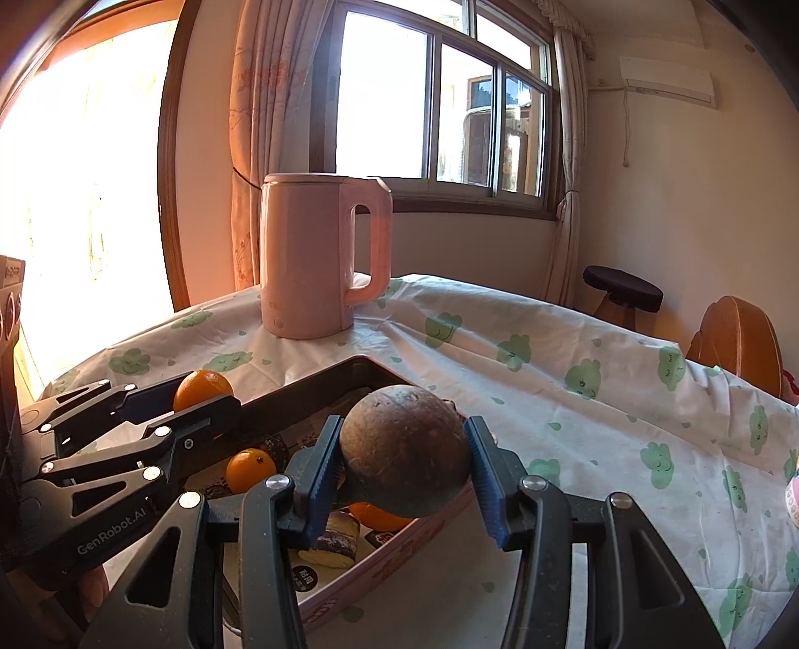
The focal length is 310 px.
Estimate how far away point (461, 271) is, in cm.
159.0
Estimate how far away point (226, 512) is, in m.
0.062
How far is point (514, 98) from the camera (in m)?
1.406
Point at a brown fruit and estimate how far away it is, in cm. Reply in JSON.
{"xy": [406, 452], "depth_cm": 8.7}
